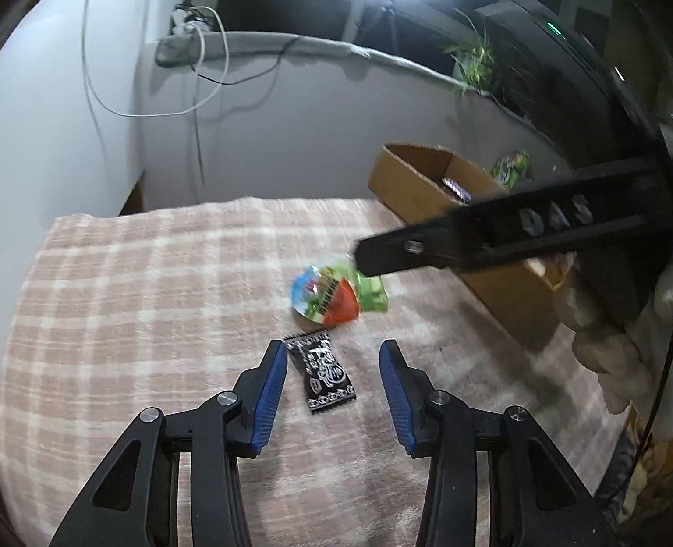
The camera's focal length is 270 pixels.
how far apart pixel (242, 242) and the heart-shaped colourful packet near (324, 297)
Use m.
Around 0.088 metres

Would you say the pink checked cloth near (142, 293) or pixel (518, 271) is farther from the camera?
Pixel (518, 271)

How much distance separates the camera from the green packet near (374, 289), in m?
Around 0.198 metres

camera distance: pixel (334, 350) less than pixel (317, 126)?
Yes

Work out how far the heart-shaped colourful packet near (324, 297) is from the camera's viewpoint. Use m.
Around 0.168 metres

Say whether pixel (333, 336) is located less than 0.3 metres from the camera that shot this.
Yes

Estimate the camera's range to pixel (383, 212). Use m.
Around 0.288 metres

